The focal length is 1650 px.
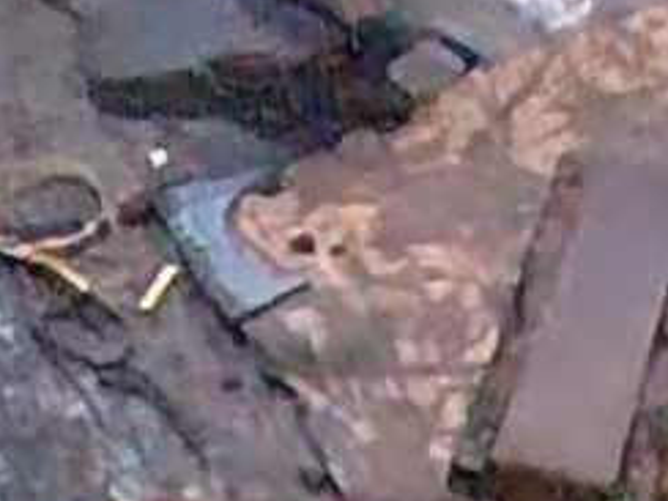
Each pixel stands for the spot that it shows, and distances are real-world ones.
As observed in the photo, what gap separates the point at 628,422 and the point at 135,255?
0.264m

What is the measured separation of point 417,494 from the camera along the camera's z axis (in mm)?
725

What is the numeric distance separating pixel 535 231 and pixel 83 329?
0.223 meters

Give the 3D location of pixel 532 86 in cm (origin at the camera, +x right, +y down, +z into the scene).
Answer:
(10.2, -8.5, 87.8)

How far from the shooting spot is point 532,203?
82.0cm

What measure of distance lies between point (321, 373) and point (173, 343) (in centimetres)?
7.3

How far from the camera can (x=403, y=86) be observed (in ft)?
2.832

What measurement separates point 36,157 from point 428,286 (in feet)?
0.718

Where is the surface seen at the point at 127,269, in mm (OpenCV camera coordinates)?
(-104, 10, 831)

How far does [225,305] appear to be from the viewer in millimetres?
810

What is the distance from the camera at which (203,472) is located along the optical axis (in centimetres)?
74.0

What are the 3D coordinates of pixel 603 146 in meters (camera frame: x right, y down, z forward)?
(0.135, -0.053, 0.857)

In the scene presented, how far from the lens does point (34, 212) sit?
84.9cm

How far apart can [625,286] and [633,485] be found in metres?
0.117

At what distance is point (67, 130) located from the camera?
0.877 meters

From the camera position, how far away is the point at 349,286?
82.0 centimetres

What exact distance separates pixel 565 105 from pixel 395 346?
164 millimetres

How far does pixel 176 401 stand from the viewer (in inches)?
30.05
